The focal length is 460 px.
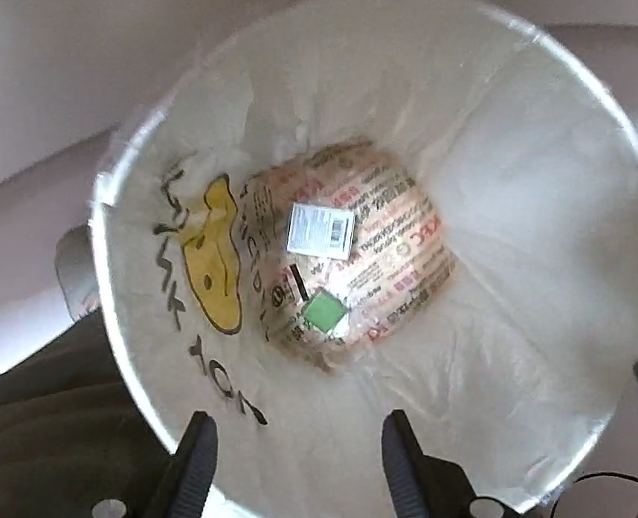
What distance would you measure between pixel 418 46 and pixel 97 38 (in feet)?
0.89

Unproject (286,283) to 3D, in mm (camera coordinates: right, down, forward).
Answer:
(-31, 23, 432)

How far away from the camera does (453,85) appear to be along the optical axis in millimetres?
220

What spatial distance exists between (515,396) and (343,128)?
214 millimetres

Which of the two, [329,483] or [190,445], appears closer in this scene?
[190,445]

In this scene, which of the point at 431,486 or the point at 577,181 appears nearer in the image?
the point at 431,486

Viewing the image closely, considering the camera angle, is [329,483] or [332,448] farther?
[332,448]

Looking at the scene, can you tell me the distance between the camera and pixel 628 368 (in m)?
0.18

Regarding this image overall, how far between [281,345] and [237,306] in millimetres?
87

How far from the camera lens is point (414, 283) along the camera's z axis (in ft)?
1.45

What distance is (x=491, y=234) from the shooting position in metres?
0.33

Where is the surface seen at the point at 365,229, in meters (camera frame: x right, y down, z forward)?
(0.045, -0.029, 0.438)

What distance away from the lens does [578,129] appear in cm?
19.3

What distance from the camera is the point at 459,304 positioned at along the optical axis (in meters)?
0.37

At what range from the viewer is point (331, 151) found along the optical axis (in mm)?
401

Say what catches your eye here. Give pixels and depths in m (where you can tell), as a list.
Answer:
- small white barcode label (321, 230): 0.397 m
- thin black cable (618, 475)
- green square scrap (325, 313): 0.432 m
- crumpled printed paper wrapper (403, 265): 0.441 m
- round bin (626, 295): 0.196 m

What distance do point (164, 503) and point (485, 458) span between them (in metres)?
0.20

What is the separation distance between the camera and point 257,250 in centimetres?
38.1
